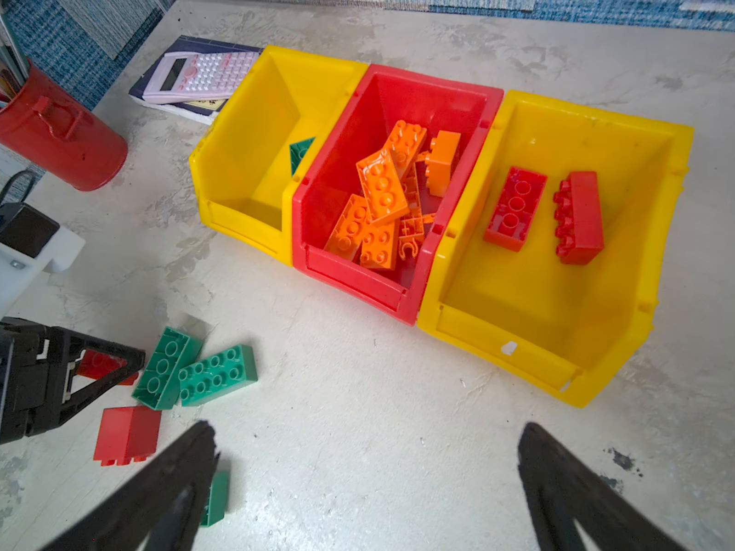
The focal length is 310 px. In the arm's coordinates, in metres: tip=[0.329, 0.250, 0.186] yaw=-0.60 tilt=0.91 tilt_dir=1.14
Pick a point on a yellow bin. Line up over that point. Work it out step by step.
Yellow bin: at (553, 320)
Spot straight below the gripper: (409, 431)
Error right in the image ≈ 0.120 m
Error up in the image ≈ 0.075 m
Image right, in the arm's axes = (cos(yaw), sin(yaw)) = (cos(-0.60), sin(-0.60)) = (0.825, -0.565)
Image up, in the arm's axes = (-sin(yaw), cos(yaw)) = (0.565, 0.825)
Move = error right × image right + error up × image up = 0.120 × (0.825, -0.565) + 0.075 × (0.565, 0.825) = (0.141, -0.006) m
New position = tip + move = (0.329, 0.250) + (0.141, -0.006) = (0.470, 0.244) m
Distance to move = √(0.141² + (-0.006)²) = 0.141 m
Lined up before the move (within 0.02 m)? 0.141 ≥ 0.02, so no
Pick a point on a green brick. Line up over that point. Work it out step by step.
Green brick: at (177, 351)
Spot straight below the gripper: (409, 431)
Error right in the image ≈ -0.210 m
Error up in the image ≈ 0.064 m
Image right, in the arm's axes = (cos(yaw), sin(yaw)) = (cos(-0.60), sin(-0.60)) = (0.825, -0.565)
Image up, in the arm's axes = (-sin(yaw), cos(yaw)) = (0.565, 0.825)
Move = error right × image right + error up × image up = -0.210 × (0.825, -0.565) + 0.064 × (0.565, 0.825) = (-0.137, 0.171) m
New position = tip + move = (0.329, 0.250) + (-0.137, 0.171) = (0.192, 0.421) m
Distance to move = √((-0.137)² + 0.171²) = 0.219 m
Lined up before the move (within 0.02 m)? 0.219 ≥ 0.02, so no
